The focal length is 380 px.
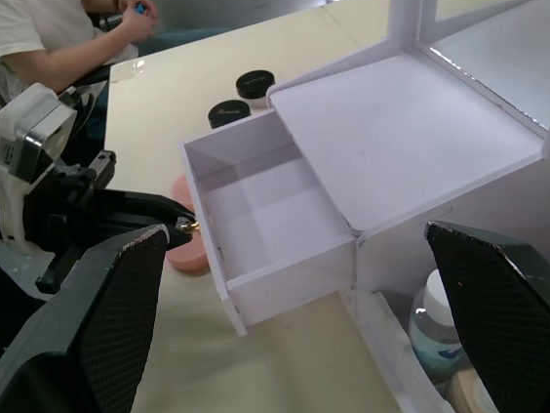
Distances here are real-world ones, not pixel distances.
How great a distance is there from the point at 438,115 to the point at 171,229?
0.195 m

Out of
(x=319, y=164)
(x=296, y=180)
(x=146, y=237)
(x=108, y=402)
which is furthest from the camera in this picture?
(x=296, y=180)

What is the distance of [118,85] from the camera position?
632mm

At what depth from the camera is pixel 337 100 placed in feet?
0.951

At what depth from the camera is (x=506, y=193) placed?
0.718ft

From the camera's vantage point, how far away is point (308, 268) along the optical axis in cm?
21.3

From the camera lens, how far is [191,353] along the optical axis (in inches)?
11.92

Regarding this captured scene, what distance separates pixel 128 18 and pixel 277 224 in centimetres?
91.7

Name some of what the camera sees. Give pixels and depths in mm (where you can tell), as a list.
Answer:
- pink sponge [188, 250]
- seated person [39, 28]: 919 mm

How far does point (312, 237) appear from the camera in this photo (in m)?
0.263

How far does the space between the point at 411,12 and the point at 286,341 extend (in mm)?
272

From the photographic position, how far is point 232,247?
26.9cm

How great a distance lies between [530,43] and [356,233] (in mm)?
208

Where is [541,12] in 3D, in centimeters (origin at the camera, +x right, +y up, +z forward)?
(21.2, 15.4, 30.6)

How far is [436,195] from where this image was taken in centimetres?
21.3

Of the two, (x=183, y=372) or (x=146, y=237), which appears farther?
(x=183, y=372)

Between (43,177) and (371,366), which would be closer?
(43,177)

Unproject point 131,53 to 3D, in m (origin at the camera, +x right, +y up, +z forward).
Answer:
(-0.393, 0.419, 1.029)
